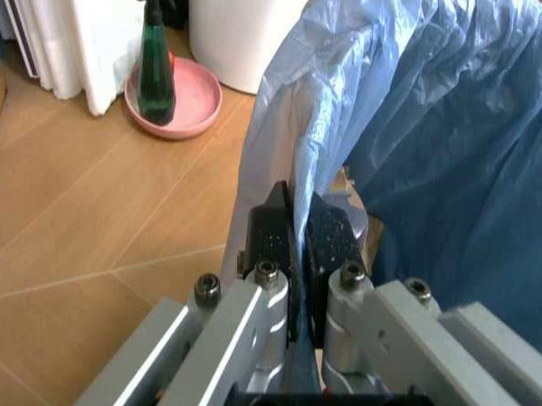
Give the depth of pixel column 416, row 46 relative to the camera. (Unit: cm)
16.3 cm

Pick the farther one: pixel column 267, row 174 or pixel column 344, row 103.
pixel column 267, row 174

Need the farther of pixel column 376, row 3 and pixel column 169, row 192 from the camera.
pixel column 169, row 192

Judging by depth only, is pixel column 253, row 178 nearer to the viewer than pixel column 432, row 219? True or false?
true

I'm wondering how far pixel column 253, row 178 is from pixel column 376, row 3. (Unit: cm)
8.5 cm

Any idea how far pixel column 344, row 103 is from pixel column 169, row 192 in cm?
49.3 cm

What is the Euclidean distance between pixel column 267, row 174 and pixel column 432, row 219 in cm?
18.1 cm

